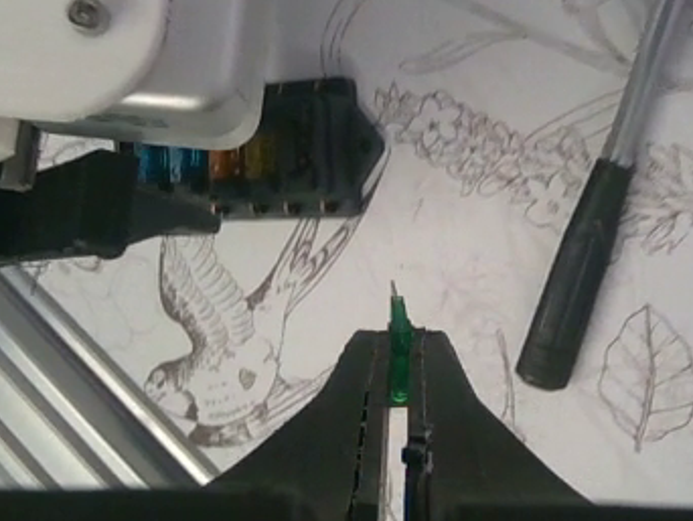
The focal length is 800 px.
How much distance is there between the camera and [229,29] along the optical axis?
0.129 meters

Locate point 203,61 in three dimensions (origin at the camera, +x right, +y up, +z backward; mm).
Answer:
(-23, 32, -130)

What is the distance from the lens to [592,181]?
254mm

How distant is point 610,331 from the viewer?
268mm

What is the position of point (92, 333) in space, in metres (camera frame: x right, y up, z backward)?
(-0.115, -0.033, -0.371)

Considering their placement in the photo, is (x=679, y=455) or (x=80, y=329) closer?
(x=679, y=455)

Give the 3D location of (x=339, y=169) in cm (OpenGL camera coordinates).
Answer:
(-0.2, 3.3, -28.7)

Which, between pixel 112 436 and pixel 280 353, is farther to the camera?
pixel 112 436

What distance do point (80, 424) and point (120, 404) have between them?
25mm

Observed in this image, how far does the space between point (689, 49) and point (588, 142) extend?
0.142ft

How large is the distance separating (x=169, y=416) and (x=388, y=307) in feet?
0.391

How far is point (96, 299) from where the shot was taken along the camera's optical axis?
1.206 feet

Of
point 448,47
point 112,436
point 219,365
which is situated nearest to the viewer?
point 448,47

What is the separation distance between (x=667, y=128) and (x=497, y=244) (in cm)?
7.0

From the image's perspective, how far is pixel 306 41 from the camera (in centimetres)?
30.5

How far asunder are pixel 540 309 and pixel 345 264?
3.13 inches

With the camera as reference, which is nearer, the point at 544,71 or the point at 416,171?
the point at 544,71

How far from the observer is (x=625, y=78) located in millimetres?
255

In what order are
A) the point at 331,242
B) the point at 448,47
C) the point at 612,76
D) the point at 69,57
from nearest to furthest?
1. the point at 69,57
2. the point at 612,76
3. the point at 448,47
4. the point at 331,242

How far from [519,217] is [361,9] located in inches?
3.82

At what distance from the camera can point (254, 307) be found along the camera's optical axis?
33.0 centimetres

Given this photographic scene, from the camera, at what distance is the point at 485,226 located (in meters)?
0.283

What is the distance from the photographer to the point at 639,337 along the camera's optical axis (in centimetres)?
26.4
